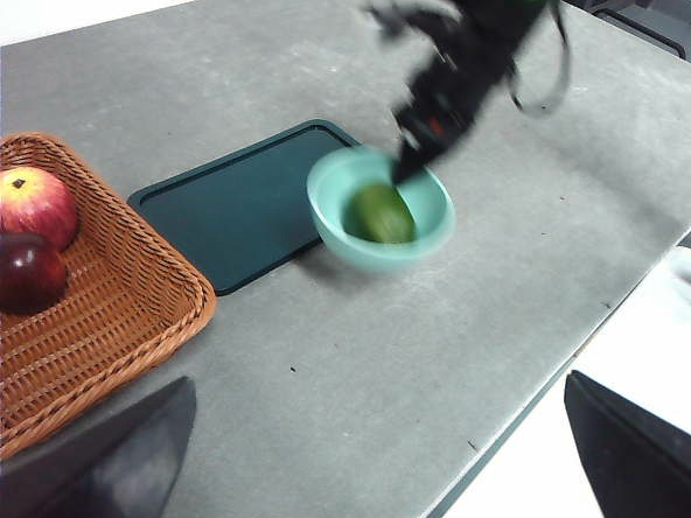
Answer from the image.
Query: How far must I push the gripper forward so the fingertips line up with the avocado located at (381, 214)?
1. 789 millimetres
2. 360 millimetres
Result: 2
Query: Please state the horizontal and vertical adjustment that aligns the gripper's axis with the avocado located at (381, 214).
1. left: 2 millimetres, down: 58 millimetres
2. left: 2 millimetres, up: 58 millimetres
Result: 1
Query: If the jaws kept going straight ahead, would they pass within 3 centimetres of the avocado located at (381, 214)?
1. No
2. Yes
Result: 1
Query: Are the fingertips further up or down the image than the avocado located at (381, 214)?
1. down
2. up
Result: 1
